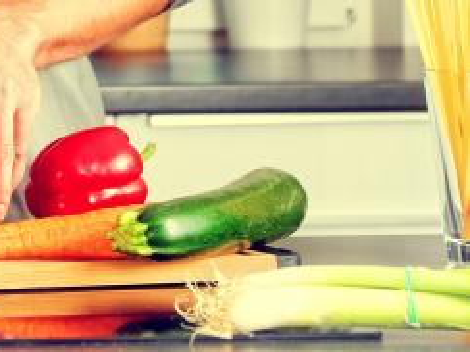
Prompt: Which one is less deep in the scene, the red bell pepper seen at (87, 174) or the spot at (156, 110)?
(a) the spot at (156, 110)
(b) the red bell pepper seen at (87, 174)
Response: (b) the red bell pepper seen at (87, 174)

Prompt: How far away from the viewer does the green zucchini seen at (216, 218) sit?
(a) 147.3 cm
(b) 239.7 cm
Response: (b) 239.7 cm

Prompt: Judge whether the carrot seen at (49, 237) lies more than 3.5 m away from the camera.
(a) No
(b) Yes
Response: (a) No

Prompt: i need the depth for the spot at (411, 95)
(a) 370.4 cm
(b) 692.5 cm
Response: (a) 370.4 cm

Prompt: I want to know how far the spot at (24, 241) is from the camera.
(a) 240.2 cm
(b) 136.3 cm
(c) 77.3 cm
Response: (a) 240.2 cm

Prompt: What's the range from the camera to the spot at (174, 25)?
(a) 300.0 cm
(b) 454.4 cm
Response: (b) 454.4 cm

